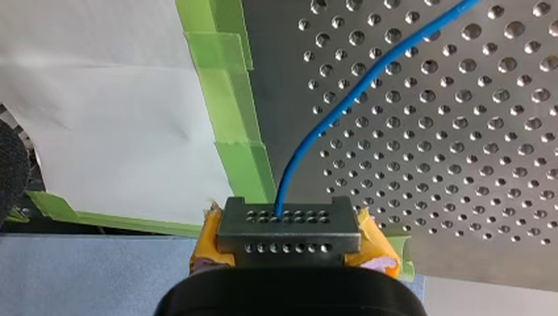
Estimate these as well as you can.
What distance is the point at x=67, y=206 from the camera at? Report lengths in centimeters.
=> 49.1
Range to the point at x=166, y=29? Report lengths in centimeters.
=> 26.8
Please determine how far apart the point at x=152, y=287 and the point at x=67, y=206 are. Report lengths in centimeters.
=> 14.7
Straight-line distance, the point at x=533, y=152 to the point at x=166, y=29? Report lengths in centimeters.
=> 25.3
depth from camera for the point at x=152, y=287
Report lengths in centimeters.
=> 51.6
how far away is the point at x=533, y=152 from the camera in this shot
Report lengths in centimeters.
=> 25.4
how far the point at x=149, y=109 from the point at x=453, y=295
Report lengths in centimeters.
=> 38.0
